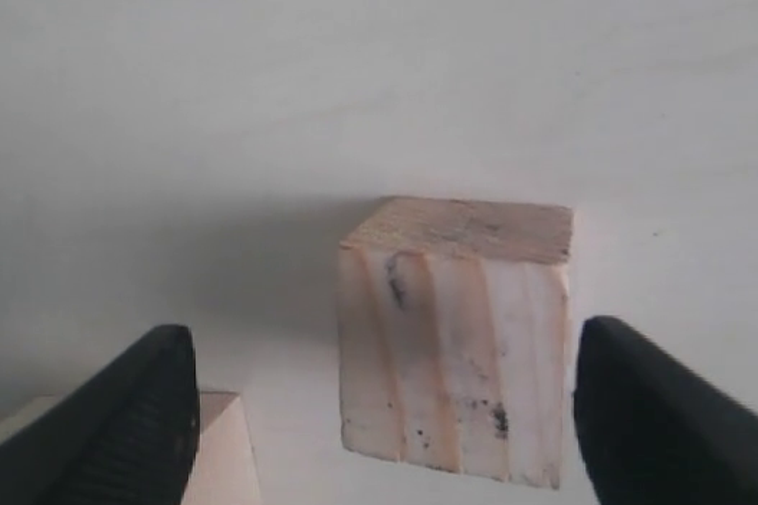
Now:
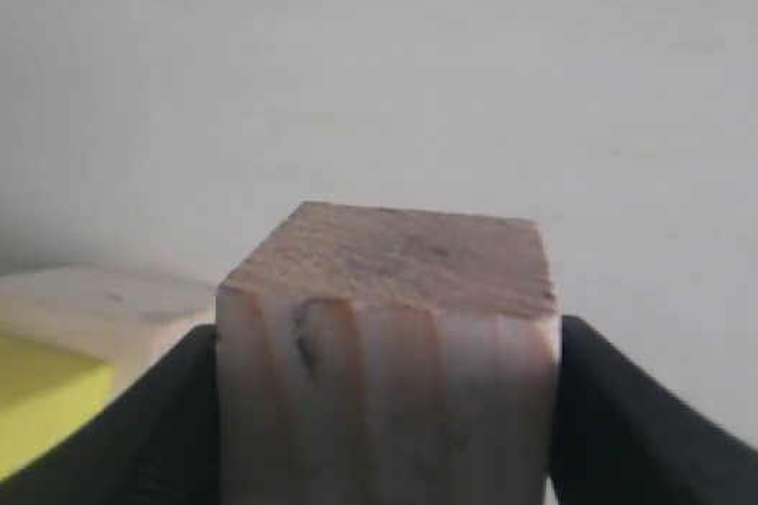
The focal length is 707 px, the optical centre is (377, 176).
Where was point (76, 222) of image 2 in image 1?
[25, 346]
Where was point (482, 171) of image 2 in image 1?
[495, 153]
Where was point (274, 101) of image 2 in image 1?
[188, 134]
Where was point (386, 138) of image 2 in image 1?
[347, 143]
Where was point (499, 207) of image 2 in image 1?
[536, 197]
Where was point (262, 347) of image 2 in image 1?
moved
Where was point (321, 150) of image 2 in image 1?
[269, 183]
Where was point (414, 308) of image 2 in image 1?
moved
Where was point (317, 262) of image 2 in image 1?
moved
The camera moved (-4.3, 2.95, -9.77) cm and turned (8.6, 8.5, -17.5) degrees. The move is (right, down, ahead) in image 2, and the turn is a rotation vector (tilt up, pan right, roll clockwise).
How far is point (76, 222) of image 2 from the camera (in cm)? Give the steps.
Match in image 1: (25, 346)
Lens distortion: small
With the camera's turn undone = (25, 346) rotated by (-8.6, -8.5, 17.5) degrees = (-193, 335)
Parallax in x = -193 - 76 = -269 px
Pixels from centre = -193 - 377 = -570 px
Depth = (focal length * move right - pixels from centre * move ahead) / parallax = (707 * (-4.3) - (-570) * (-9.77)) / (-269) = (-3040.1 - 5568.9) / (-269) = -8609 / (-269) = 32.0 cm
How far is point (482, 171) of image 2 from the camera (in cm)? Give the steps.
Match in image 1: (495, 153)
Lens distortion: small
With the camera's turn undone = (495, 153) rotated by (-8.6, -8.5, 17.5) degrees = (376, 278)
Parallax in y = 278 - 171 = 107 px
Pixels from centre = 278 - 176 = 102 px
Depth = (focal length * move down - pixels from centre * move ahead) / parallax = (707 * 2.95 - 102 * (-9.77)) / 107 = (2085.65 - (-996.54)) / 107 = 3082.19 / 107 = 28.8 cm
